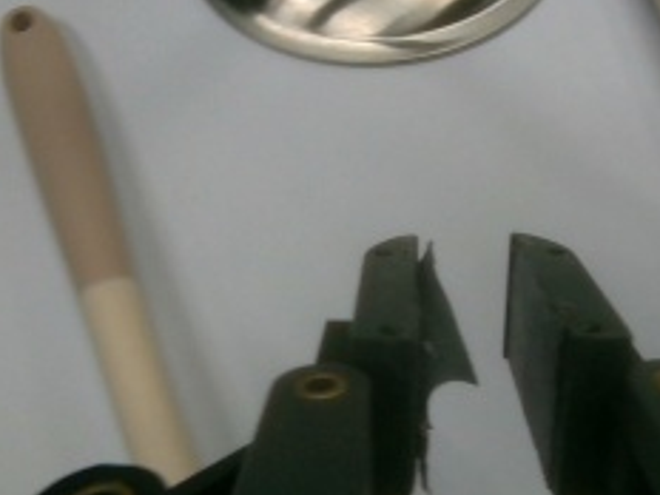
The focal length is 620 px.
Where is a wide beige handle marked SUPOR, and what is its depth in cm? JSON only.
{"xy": [49, 98], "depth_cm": 19.4}
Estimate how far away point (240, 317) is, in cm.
17.7
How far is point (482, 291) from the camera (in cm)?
18.0
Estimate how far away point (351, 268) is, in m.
0.183
